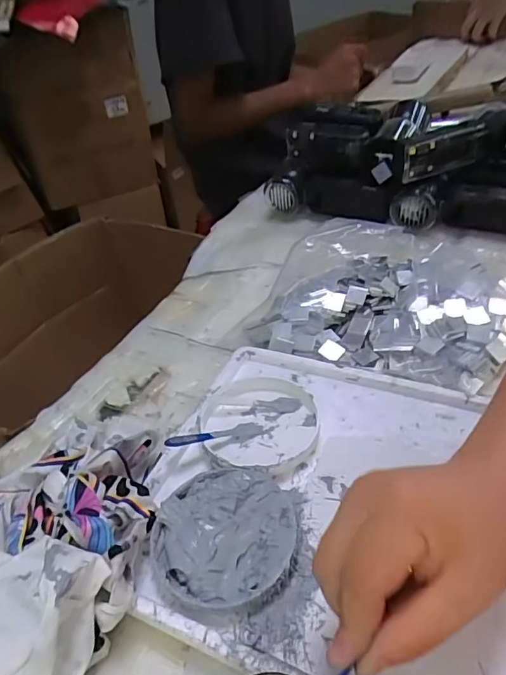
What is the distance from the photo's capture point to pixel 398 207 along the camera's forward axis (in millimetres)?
605

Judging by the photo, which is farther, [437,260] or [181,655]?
[437,260]

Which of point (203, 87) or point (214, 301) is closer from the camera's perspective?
point (214, 301)

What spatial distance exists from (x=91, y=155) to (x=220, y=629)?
1.508 m

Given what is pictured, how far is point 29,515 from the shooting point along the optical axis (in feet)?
1.130

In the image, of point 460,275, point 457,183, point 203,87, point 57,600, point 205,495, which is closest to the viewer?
point 57,600

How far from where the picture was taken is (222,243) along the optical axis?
0.666m

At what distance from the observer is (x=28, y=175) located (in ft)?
5.007

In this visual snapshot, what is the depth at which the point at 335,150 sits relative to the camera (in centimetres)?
64.9

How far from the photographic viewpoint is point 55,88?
1.349 meters

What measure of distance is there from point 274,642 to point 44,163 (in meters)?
1.553

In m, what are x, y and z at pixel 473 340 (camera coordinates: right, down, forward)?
(0.204, 0.004, 0.469)

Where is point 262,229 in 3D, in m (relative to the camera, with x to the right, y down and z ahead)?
(0.012, -0.144, 0.676)

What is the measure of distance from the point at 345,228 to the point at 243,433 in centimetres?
26.6

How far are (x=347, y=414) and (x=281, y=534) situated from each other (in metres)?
0.129

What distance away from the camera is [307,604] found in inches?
12.03

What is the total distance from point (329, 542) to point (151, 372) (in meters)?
0.322

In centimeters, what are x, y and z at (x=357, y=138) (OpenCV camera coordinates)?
(12.9, -24.4, 62.9)

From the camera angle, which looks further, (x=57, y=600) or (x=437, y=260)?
(x=437, y=260)

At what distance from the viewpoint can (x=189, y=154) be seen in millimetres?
1002

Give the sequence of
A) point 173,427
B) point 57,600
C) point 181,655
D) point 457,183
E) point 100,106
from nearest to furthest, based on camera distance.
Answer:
point 57,600 → point 181,655 → point 173,427 → point 457,183 → point 100,106

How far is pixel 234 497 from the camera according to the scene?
0.351 metres

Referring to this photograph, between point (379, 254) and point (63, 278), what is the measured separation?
739 millimetres
